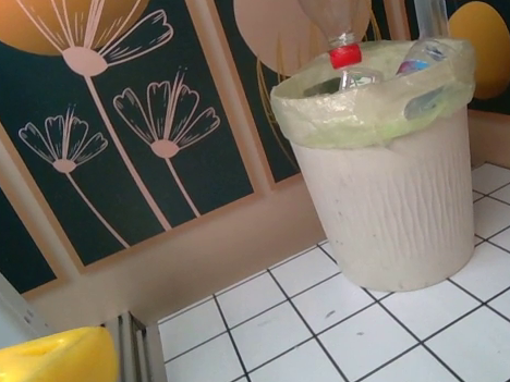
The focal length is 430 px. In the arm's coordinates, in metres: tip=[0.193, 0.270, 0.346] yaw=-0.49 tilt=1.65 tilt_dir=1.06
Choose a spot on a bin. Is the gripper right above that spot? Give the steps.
Bin: pixel (381, 149)
Spot straight below the gripper: below the picture
Gap right in the picture ≈ 0.052 m
Gap up in the picture ≈ 0.404 m
Picture right, in the arm's axes = (cos(yaw), sin(yaw)) = (cos(-0.49), sin(-0.49)) = (0.882, -0.471)
Picture up, in the arm's axes = (-sin(yaw), cos(yaw)) = (0.471, 0.882)
Move = gap right * picture right + gap up * picture up = 0.052 * (0.882, -0.471) + 0.404 * (0.471, 0.882) = (0.236, 0.332) m
New position = tip + move = (0.193, 0.270) + (0.236, 0.332) = (0.429, 0.602) m
Length of the move = sqrt(0.236^2 + 0.332^2) = 0.407 m
Lined up (within 0.02 m)? 0.407 >= 0.02, so no
